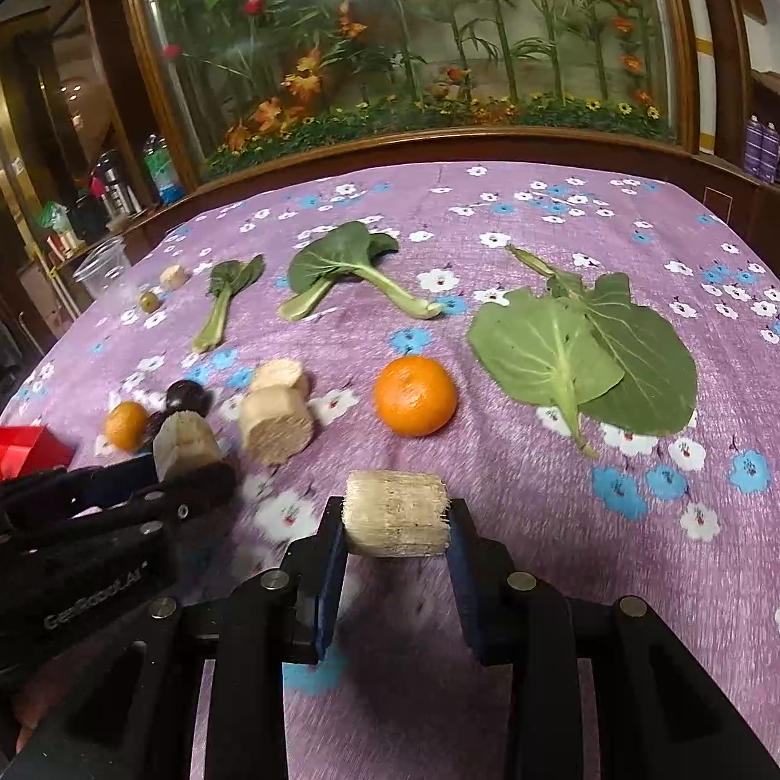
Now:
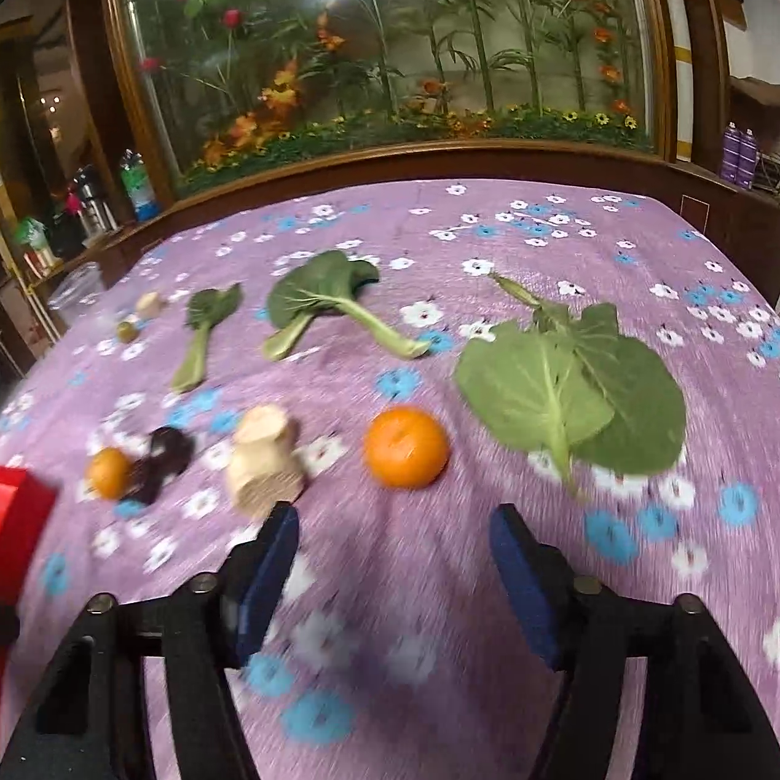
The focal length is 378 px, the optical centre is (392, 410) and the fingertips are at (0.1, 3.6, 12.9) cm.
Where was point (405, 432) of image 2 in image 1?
[414, 381]
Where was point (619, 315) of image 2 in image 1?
[632, 285]
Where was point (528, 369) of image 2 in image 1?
[540, 330]
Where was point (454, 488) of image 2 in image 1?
[462, 438]
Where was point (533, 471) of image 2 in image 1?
[542, 425]
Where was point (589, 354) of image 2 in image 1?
[601, 319]
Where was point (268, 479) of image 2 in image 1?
[279, 422]
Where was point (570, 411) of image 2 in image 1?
[579, 370]
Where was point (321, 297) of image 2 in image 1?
[340, 264]
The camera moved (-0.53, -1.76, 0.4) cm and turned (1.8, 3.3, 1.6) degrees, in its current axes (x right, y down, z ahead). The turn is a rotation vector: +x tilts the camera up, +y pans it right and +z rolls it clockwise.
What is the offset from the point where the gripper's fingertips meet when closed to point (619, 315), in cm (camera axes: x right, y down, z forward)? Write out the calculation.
Match in image 1: (632, 285)
Lens distortion: too large to triangulate
Depth by eye ≈ 22.6 cm
Right of the camera ≈ 16.0 cm
Down from the camera ≈ -6.7 cm
From the fingertips = (right, down, depth) − fingertips = (16.0, -6.7, 22.6) − (0.1, 3.6, 12.9) = (15.9, -10.3, 9.7) cm
Is that point where the fingertips would close? no
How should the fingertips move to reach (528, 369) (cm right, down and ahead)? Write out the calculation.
Match in image 1: (540, 330)
Lens distortion: too large to triangulate
Depth by eye ≈ 18.2 cm
Right of the camera ≈ 6.9 cm
Down from the camera ≈ -2.1 cm
From the fingertips = (right, down, depth) − fingertips = (6.9, -2.1, 18.2) − (0.1, 3.6, 12.9) = (6.8, -5.7, 5.3) cm
Is that point where the fingertips would close? no
